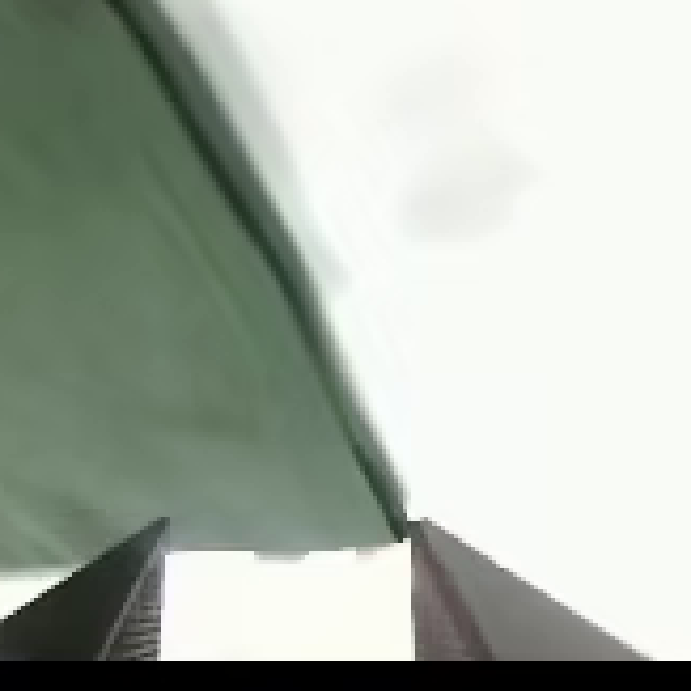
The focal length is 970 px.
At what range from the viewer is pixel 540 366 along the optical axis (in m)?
0.219

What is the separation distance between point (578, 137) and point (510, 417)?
0.069m

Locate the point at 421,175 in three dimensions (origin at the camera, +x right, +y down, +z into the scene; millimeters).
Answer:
(16, -36, 207)

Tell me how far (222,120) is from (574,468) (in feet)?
0.373

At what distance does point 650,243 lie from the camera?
0.639 ft

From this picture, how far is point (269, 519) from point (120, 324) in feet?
0.238

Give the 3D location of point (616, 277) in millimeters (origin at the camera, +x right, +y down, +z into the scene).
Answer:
(55, -14, 201)

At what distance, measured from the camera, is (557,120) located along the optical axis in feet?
0.624

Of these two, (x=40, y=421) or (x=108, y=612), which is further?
(x=40, y=421)

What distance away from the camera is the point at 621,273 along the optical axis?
0.658 ft

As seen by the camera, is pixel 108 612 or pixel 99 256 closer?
pixel 108 612

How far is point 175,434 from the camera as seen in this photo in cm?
27.8

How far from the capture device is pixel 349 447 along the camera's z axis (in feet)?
0.830

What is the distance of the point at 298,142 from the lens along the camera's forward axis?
8.42 inches

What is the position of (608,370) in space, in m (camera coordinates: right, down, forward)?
(0.056, 0.006, 0.213)

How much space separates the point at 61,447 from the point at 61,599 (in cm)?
16.3

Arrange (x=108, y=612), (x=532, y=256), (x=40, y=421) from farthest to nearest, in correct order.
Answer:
(x=40, y=421)
(x=532, y=256)
(x=108, y=612)

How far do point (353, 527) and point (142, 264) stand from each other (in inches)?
3.68

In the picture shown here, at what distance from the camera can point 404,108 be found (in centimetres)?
20.1

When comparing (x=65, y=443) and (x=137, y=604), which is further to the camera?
(x=65, y=443)

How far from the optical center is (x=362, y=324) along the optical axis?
233mm

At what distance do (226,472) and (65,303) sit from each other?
0.067 m

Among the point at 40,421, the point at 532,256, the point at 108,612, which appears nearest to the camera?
the point at 108,612
